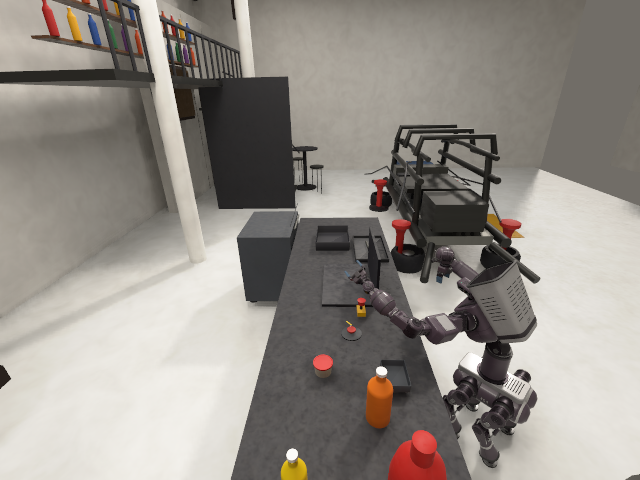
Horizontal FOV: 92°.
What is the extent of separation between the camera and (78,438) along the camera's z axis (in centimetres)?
241.9

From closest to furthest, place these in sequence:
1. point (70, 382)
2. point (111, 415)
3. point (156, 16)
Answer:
point (111, 415)
point (70, 382)
point (156, 16)

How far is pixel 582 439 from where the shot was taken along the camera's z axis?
91.75 inches

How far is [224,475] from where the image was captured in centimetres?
216.1

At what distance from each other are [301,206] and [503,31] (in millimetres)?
7838

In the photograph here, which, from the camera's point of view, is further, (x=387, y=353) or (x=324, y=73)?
(x=324, y=73)

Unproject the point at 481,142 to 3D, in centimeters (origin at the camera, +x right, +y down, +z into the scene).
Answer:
(528.1, -318.8, 1020.6)

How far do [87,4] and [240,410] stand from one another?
5178 mm

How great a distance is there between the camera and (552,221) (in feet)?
20.221

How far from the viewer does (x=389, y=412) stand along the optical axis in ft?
4.855

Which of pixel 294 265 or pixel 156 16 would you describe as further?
pixel 156 16

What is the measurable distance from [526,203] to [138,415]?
807.7 cm

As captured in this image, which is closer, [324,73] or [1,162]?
[1,162]

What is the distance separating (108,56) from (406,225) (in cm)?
601.3

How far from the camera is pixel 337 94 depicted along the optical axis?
32.058 feet

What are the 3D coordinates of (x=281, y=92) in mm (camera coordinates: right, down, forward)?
(-762, -2918, 6175)

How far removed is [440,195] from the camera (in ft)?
14.933

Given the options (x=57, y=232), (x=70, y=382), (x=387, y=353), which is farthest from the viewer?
(x=57, y=232)

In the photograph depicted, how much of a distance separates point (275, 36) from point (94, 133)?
6252mm

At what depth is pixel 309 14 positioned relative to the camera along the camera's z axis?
8.922 m

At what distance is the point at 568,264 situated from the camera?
4647mm

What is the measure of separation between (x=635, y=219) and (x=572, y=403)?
18.820 feet

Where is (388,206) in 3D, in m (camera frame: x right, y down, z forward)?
(1.558, -0.762, 7.099)
